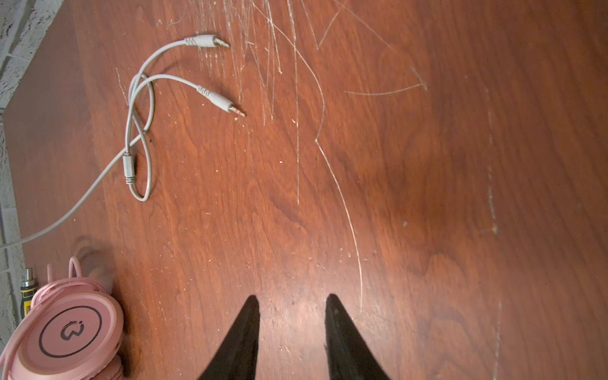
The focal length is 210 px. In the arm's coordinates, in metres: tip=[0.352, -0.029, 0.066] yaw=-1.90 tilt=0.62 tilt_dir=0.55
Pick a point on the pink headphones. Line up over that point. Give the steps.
Pink headphones: pixel (64, 343)
Where the gripper would land: (331, 256)
Error right in the picture ≈ -0.292 m
Error up in the picture ≈ -0.130 m
Picture right, in the arm's axes = (cos(yaw), sin(yaw)) = (cos(-1.90), sin(-1.90)) = (-0.323, -0.946)
Picture up, in the arm's axes = (-sin(yaw), cos(yaw)) = (0.946, -0.323)
Move = error right × picture right + error up × picture up = -0.292 × (-0.323, -0.946) + (-0.130) × (0.946, -0.323) = (-0.029, 0.318) m
New position = tip + move = (0.352, -0.029) + (-0.029, 0.318) = (0.323, 0.289) m
Length of the move = √((-0.029)² + 0.318²) = 0.319 m
Lined up before moving (within 0.02 m)? 0.319 ≥ 0.02, so no
